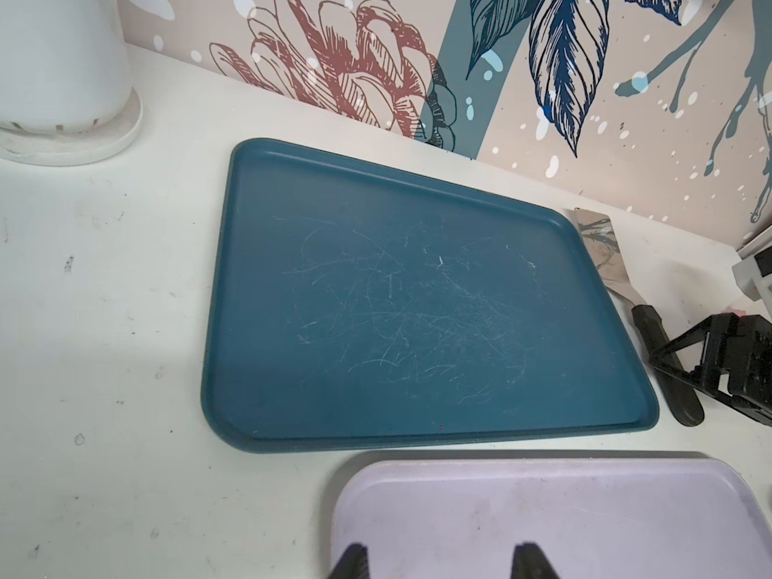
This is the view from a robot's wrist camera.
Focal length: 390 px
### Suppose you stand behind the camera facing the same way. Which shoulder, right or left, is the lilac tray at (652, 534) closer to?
Right

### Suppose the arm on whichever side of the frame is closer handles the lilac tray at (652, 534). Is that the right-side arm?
Yes

